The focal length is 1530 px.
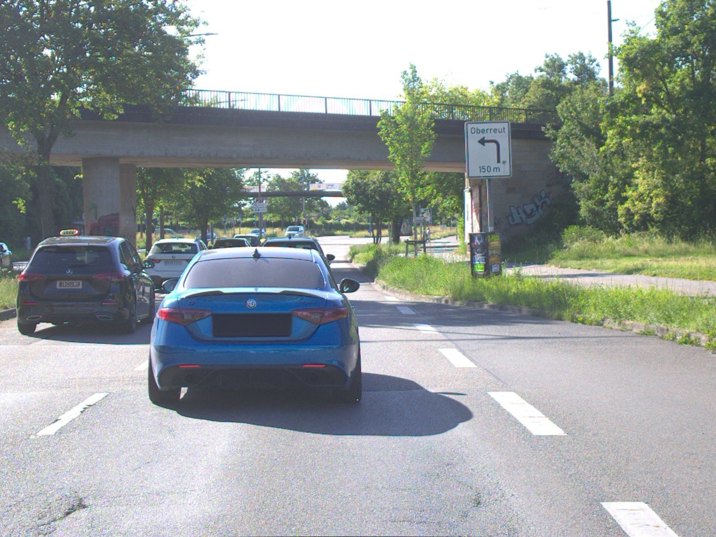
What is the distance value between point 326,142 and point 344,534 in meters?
55.4

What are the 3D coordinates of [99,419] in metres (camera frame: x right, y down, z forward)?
(-2.13, 1.24, 12.65)

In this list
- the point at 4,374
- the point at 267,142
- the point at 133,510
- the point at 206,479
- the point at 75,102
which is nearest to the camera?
the point at 133,510

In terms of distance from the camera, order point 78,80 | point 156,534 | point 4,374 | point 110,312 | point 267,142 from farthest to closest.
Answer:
point 267,142 → point 78,80 → point 110,312 → point 4,374 → point 156,534

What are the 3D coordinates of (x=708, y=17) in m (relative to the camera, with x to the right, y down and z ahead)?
(13.17, -9.38, 57.71)

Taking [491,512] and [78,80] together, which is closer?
[491,512]

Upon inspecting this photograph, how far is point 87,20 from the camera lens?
38.3 metres

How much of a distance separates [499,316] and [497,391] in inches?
520

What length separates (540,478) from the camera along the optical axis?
974cm

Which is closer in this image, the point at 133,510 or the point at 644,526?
the point at 644,526

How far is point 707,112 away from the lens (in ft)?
186

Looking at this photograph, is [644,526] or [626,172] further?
[626,172]

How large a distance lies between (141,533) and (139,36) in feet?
104

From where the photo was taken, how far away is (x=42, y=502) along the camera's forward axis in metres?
8.81

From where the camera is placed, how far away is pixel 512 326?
25.6 meters

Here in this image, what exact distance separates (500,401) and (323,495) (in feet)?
17.0

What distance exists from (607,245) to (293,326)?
151 ft

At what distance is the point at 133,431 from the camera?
12058mm

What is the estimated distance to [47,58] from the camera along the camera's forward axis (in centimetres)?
3761

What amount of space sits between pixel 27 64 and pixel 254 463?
94.5ft

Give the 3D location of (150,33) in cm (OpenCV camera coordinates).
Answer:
(-523, -588, 3854)

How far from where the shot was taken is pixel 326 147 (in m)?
63.0

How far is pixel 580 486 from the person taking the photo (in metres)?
9.42
